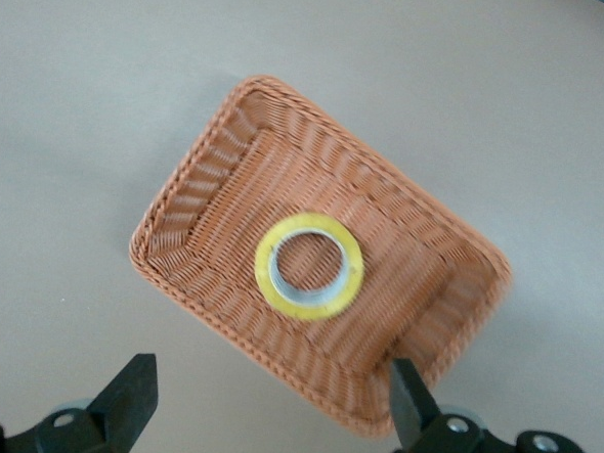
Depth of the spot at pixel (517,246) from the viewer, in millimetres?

About 460 mm

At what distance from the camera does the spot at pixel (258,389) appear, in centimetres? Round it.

About 48 cm

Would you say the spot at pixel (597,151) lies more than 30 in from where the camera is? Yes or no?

No

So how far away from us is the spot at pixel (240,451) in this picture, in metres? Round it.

About 0.49 m

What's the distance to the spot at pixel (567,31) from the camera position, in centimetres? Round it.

About 44 cm

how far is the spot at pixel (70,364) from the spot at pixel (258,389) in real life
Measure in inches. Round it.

About 9 in

